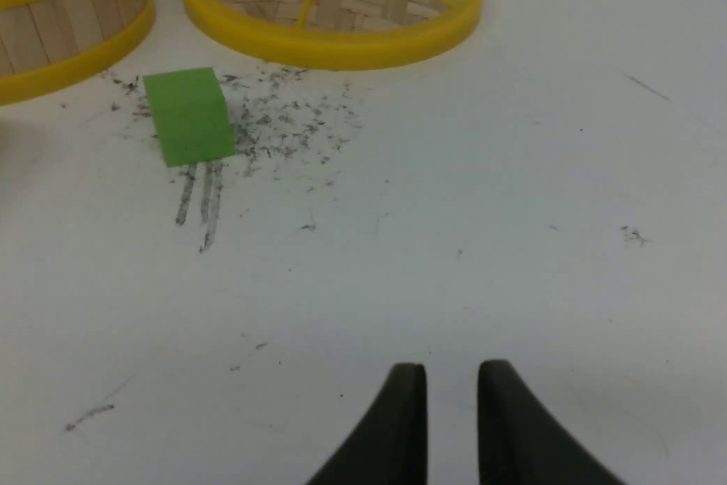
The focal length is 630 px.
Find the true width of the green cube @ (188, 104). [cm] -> The green cube @ (188, 104): about 3.5 cm.
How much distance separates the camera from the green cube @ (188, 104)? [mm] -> 308 mm or so.
